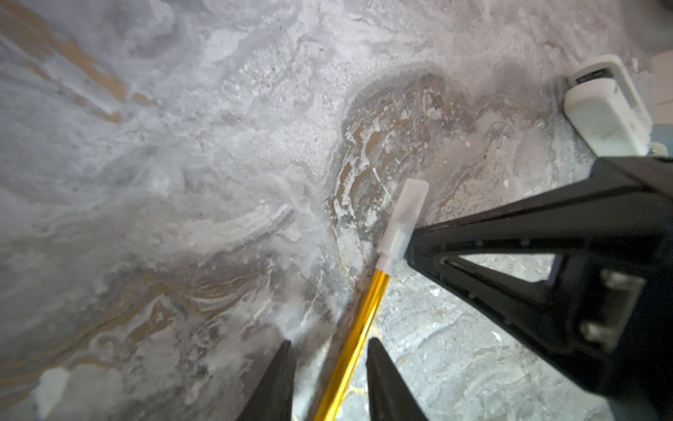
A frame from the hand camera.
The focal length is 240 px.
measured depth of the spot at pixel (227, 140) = 3 inches
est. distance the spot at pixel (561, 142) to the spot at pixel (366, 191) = 8 inches
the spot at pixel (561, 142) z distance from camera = 8 inches
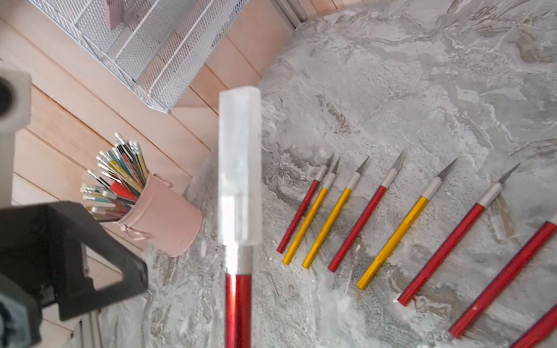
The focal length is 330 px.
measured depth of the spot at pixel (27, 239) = 6 inches
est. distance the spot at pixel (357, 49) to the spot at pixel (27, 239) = 20 inches
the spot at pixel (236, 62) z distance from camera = 28 inches
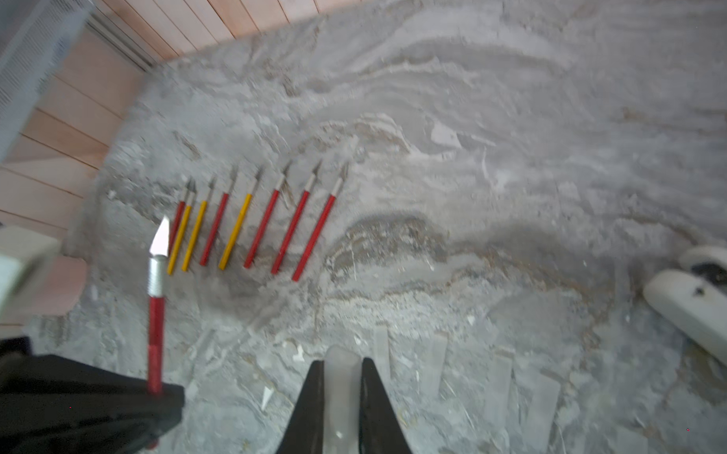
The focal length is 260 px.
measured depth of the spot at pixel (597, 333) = 8 inches
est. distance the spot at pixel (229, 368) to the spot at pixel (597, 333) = 13 inches
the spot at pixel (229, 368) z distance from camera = 11 inches
